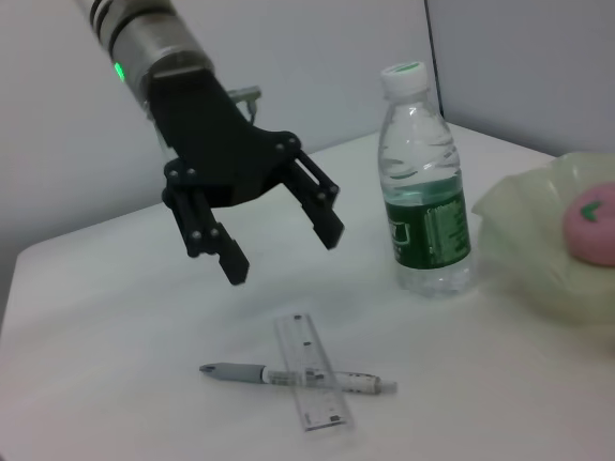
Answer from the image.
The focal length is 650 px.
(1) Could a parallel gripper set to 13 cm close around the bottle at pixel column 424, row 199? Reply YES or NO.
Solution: YES
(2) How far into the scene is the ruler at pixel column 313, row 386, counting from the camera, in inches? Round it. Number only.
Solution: 17
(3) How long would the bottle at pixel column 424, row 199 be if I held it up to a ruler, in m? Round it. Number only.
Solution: 0.18
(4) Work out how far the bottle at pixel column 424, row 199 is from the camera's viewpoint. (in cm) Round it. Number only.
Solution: 48
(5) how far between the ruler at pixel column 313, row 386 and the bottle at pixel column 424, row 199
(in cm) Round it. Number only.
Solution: 16
